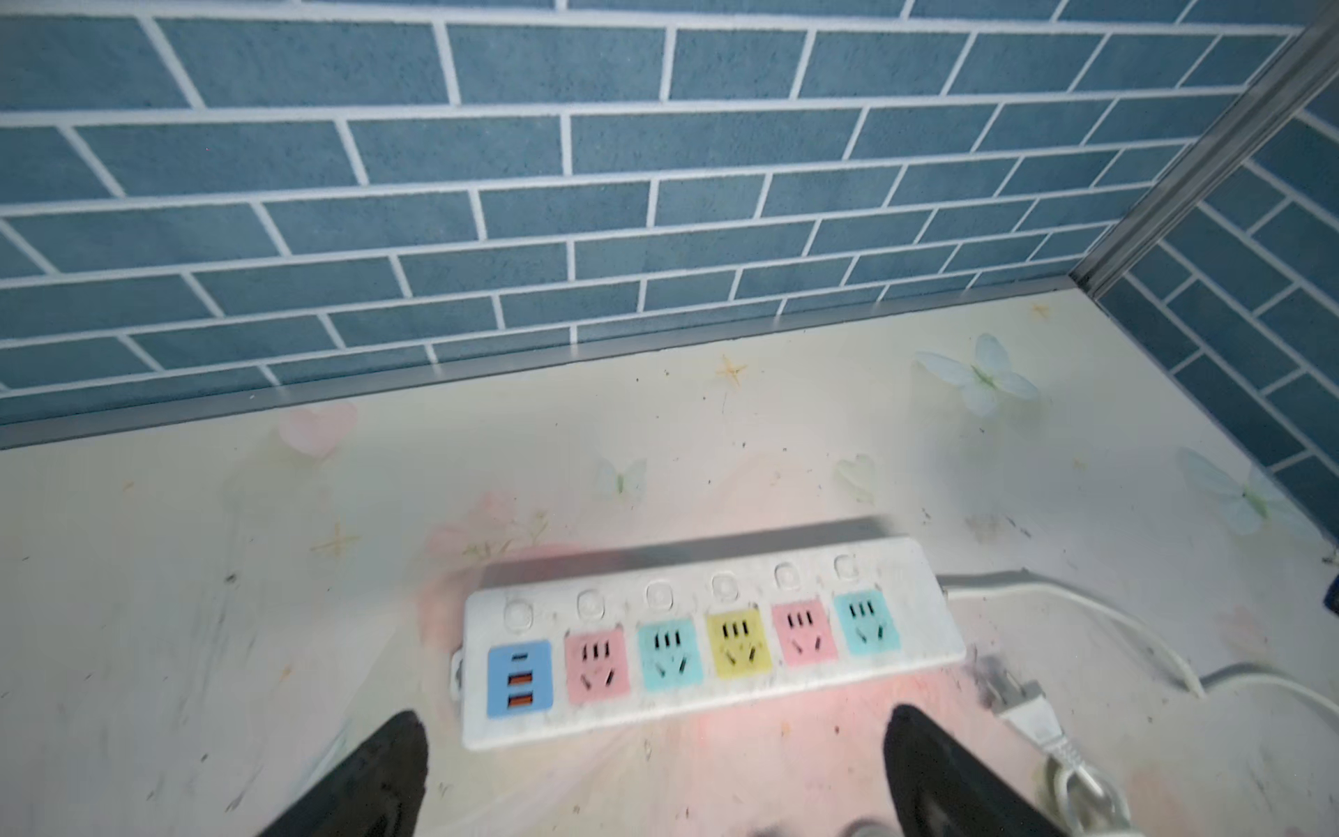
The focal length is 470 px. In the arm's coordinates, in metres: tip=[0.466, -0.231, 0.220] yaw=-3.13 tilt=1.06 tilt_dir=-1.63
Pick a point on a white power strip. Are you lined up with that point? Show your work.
White power strip: at (588, 652)
Where the gripper would land if lowered straight down: (607, 758)
Error right in the image ~ -0.015 m
Error up in the image ~ 0.047 m
Image right, in the arm's axes = (cos(yaw), sin(yaw)) = (cos(-3.13), sin(-3.13)) = (-1.000, -0.012)
Image up, in the arm's axes = (-sin(yaw), cos(yaw)) = (0.012, -1.000)
Move = error right * image right + error up * image up = -0.015 * (-1.000, -0.012) + 0.047 * (0.012, -1.000) = (0.016, -0.047) m
New position = tip + move = (0.466, -0.231) + (0.016, -0.047) = (0.482, -0.278) m
Distance to move = sqrt(0.016**2 + (-0.047)**2) = 0.050 m
Lined up (within 0.02 m)? 0.050 >= 0.02, so no
